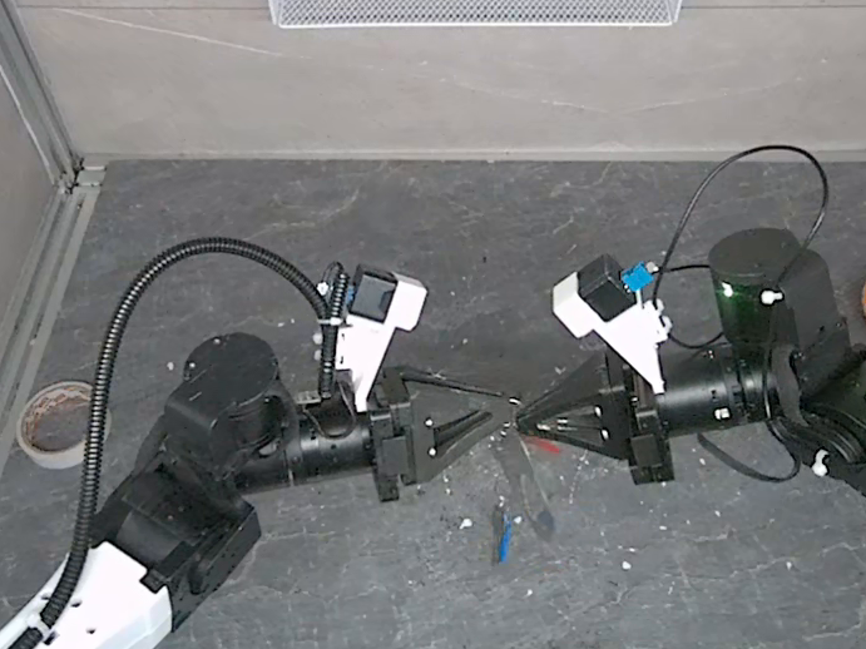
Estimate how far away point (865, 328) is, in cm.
104.2
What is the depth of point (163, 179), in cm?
121.3
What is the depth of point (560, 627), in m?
0.85
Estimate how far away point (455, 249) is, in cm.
114.1
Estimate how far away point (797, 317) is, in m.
0.54
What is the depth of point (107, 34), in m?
1.11
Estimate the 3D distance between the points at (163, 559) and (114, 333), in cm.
13.5
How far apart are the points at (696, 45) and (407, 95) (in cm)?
36.6
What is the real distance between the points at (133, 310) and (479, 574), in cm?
48.9
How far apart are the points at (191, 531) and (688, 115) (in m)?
0.88
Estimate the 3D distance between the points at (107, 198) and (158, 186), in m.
0.07
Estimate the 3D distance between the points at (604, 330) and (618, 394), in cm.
4.8
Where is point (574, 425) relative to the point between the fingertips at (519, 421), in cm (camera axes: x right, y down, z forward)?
3.9, 0.2, -0.2
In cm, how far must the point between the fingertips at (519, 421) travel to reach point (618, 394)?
8.3
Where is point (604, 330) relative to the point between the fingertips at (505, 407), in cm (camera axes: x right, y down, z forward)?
6.1, -6.1, -5.8
